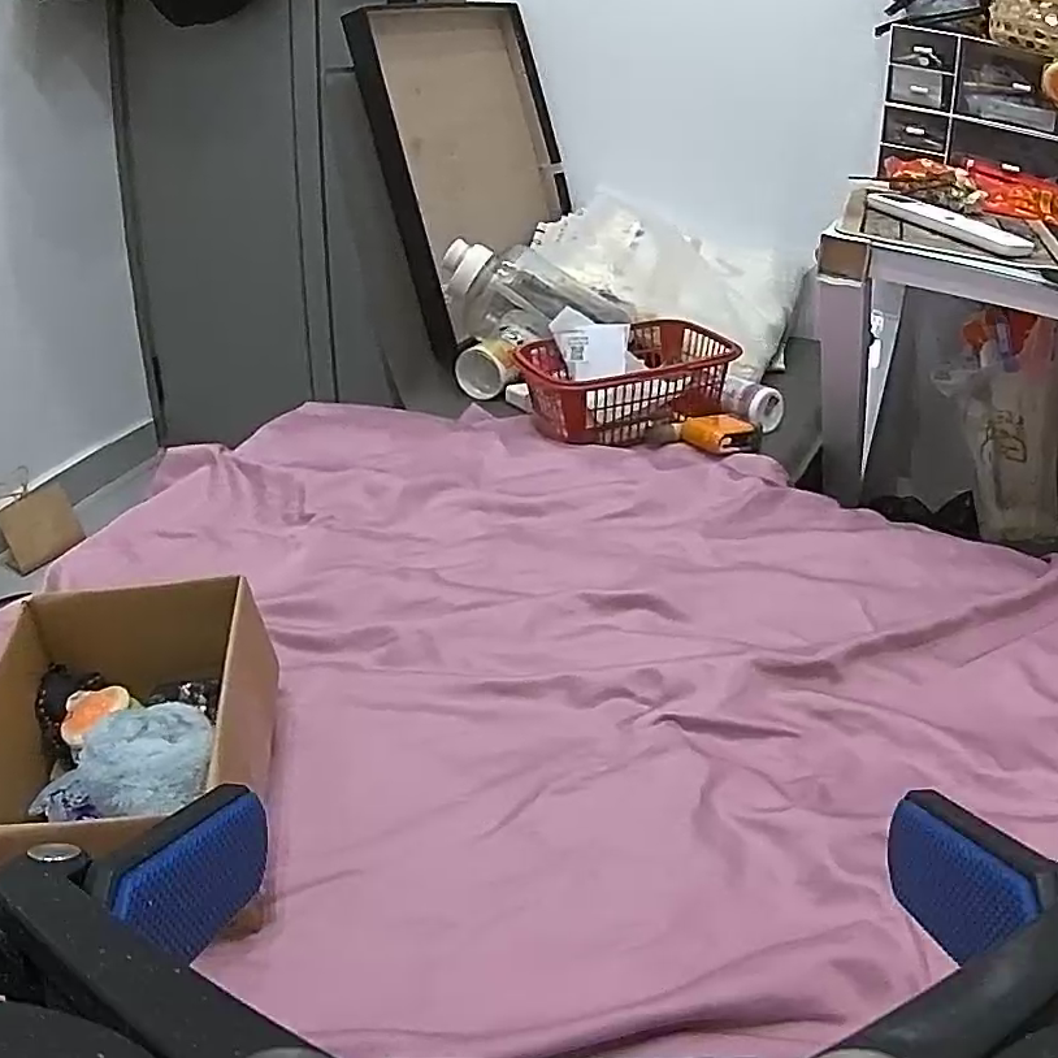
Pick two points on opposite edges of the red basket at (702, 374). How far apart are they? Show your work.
Physical span ≈ 20.0 cm
Edge pixels: (531, 402), (729, 365)
Apparent span = √((729 - 531)² + (402 - 365)²) = 201 px
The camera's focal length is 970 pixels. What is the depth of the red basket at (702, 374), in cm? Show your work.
Distance = focal length × physical span / apparent span = 970 × 20.0 / 201 = 96.5 cm
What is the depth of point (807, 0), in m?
1.023
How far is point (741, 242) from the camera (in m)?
1.229
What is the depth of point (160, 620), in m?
0.562
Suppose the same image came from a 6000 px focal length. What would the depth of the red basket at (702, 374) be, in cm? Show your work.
Distance = focal length × physical span / apparent span = 6000 × 20.0 / 201 = 597.0 cm
